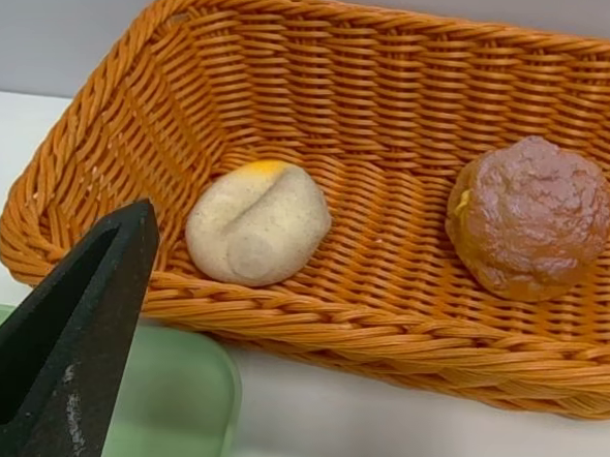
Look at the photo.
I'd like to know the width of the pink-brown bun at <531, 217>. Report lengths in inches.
Somewhere near 2.9 inches.
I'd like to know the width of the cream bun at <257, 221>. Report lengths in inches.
Somewhere near 2.6 inches.
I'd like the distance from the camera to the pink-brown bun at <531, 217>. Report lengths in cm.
It's about 28.8 centimeters away.
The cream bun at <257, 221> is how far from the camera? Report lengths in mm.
Close to 300 millimeters.
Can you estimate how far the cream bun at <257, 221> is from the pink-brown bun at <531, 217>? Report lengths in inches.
I get 4.7 inches.
